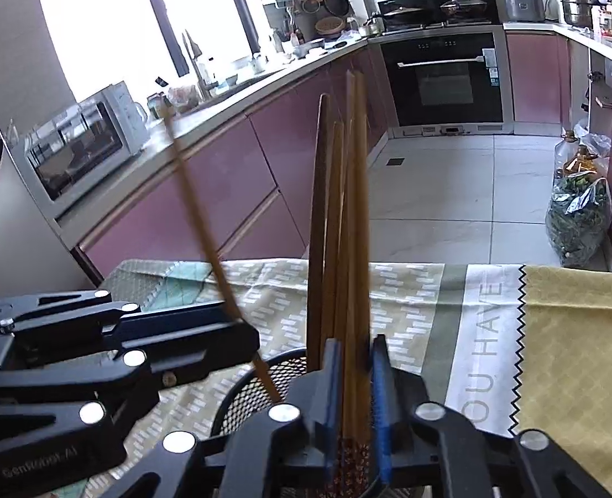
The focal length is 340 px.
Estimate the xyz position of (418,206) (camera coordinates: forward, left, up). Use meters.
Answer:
(1.633, -0.558, 0.217)

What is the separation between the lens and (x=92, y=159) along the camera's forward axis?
0.83 metres

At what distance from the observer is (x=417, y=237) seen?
1458mm

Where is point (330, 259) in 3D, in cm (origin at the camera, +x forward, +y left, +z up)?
(13.8, -1.0, -0.4)

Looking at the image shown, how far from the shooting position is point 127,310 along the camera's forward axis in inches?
5.11

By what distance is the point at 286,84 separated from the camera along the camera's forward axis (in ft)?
4.31

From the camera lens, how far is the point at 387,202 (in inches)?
68.63

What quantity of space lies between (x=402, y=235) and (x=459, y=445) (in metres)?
1.50

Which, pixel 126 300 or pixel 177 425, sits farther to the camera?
pixel 126 300

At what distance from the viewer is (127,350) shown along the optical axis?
0.10 meters

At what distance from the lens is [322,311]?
0.469 feet

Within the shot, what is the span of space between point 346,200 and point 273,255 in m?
1.15

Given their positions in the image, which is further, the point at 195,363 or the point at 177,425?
the point at 177,425

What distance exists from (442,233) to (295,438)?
4.856 ft

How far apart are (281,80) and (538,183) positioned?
4.436 feet

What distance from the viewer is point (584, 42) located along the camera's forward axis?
82.9cm

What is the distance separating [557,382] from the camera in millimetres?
171

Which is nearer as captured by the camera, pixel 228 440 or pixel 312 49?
pixel 228 440

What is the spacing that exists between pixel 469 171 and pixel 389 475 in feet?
6.40

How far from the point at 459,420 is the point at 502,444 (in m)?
0.01

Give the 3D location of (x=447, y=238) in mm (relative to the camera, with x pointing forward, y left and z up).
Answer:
(1388, -612, 51)

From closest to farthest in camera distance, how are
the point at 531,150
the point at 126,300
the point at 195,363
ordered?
the point at 195,363 → the point at 126,300 → the point at 531,150

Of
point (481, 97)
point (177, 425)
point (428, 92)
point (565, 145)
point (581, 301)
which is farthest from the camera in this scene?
point (428, 92)
